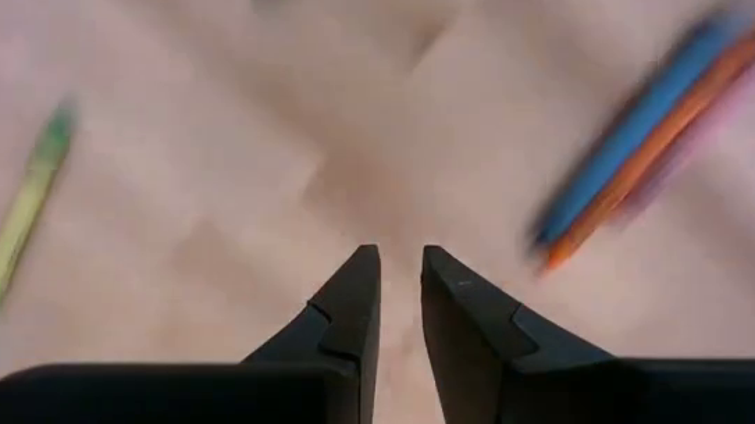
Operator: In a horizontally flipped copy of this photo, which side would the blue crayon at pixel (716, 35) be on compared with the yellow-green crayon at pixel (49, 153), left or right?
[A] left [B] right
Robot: A
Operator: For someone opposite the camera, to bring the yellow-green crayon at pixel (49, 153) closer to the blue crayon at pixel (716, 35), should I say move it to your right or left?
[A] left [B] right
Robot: A
